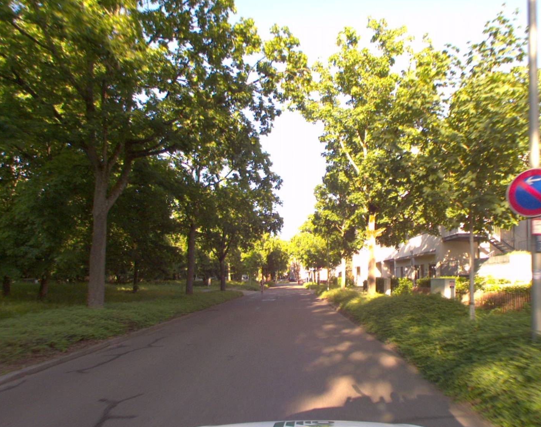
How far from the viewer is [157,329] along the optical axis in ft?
39.8

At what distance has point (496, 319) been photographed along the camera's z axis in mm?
5468

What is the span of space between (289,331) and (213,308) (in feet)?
36.5

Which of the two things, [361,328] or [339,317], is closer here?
[361,328]

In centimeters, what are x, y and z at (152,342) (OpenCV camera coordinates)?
(-296, 323, 931)

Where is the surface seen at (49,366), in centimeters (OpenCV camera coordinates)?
(-420, 289, 710)

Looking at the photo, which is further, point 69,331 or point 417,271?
point 417,271

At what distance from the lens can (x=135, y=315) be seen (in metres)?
11.8

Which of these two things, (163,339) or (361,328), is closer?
(163,339)

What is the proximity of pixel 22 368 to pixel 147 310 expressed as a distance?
6.77m

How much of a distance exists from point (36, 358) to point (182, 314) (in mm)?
9059

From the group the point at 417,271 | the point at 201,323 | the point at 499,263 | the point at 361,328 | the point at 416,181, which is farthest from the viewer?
the point at 417,271

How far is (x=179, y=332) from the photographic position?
434 inches

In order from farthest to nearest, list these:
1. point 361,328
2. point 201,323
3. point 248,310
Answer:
point 248,310 → point 201,323 → point 361,328

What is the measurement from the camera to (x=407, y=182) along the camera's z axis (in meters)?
8.58

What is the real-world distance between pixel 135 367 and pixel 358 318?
27.6 feet

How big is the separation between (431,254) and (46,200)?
26.5 m

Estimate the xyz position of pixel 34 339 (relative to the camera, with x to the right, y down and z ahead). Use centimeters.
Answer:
(-474, 253, 762)

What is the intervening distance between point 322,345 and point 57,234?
13294mm

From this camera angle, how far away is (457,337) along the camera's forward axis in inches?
205

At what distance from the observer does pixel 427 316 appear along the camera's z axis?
895 cm

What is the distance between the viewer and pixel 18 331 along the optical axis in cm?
786

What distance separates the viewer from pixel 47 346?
7.86 m
